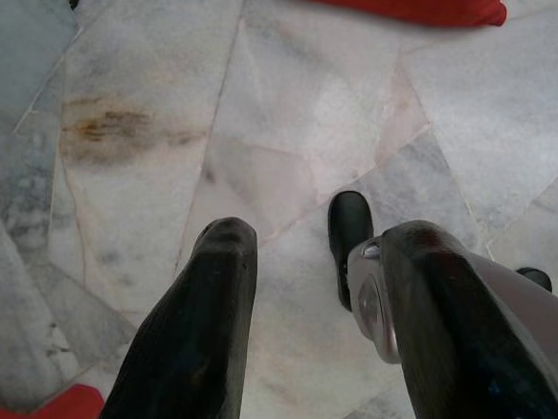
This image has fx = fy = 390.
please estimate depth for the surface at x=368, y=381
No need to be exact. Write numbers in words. Sixty-four centimetres.
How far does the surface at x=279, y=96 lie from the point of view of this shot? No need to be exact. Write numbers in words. Sixty-four centimetres.
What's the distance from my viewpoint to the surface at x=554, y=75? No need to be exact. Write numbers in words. Sixty centimetres.
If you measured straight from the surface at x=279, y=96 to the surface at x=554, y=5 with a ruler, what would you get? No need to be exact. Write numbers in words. Forty-six centimetres.
